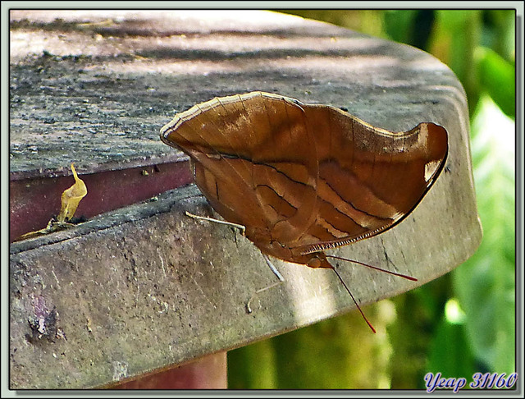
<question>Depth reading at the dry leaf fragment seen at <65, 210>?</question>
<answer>28.5 cm.</answer>
